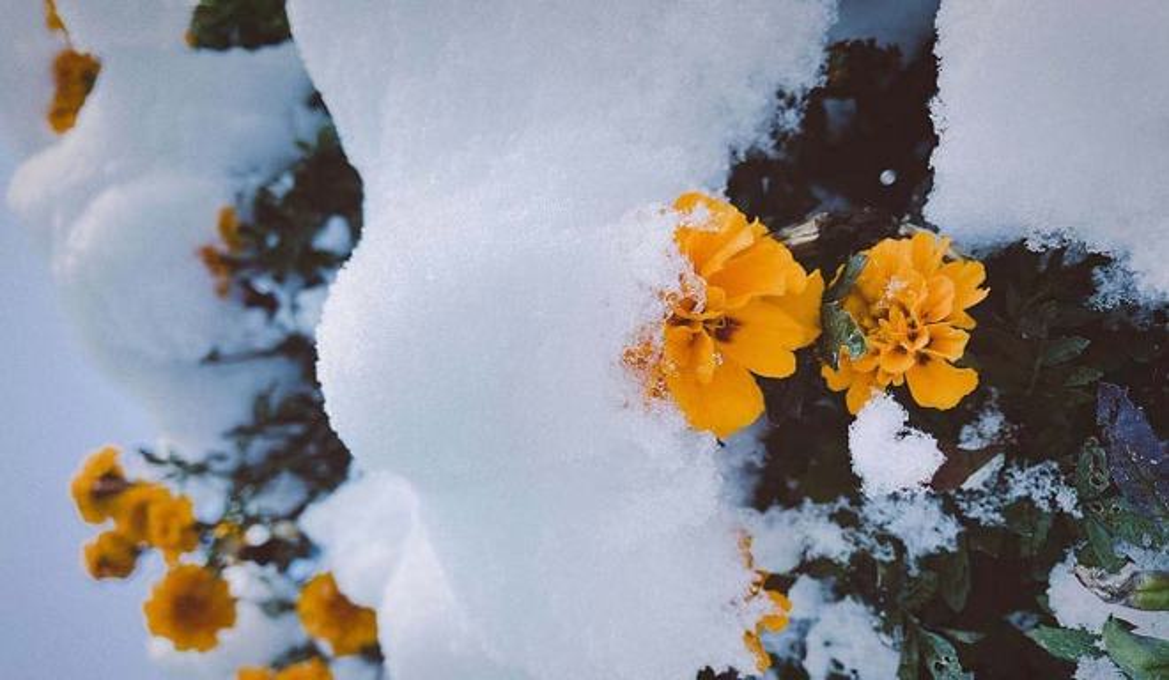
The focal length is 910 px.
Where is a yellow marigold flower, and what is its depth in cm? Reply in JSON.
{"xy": [730, 316], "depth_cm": 18.5}
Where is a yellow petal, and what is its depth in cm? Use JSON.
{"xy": [718, 399], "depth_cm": 18.5}
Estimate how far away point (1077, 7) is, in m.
0.20
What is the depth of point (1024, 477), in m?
0.23
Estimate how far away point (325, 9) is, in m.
0.25
